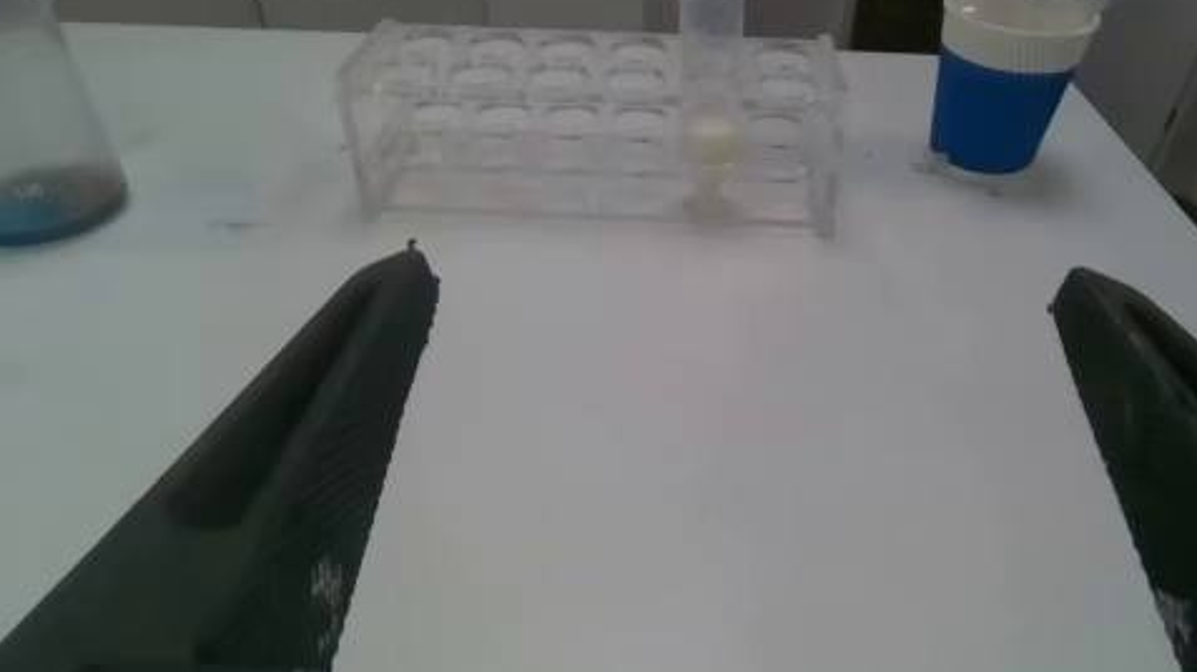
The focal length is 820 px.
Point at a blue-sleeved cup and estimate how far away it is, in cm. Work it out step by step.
Pixel: (1015, 36)
Endpoints: (939, 74), (1064, 87)
Size in pixels = √((1064 − 939)² + (87 − 74)²) = 126 px
Actual size ≈ 6.3 cm
Depth = focal length × actual size / size in pixels = 820 × 6.3 / 126 = 41.0 cm
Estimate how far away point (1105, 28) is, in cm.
145.7
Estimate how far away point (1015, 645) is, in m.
0.247
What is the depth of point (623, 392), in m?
0.324
